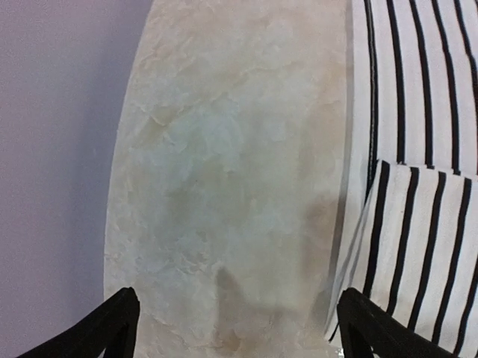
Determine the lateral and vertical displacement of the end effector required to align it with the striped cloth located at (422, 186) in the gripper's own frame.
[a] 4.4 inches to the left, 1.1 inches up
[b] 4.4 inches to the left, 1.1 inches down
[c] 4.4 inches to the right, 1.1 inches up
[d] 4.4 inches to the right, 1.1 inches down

c

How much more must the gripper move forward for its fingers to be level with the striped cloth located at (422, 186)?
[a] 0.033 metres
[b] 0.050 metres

b

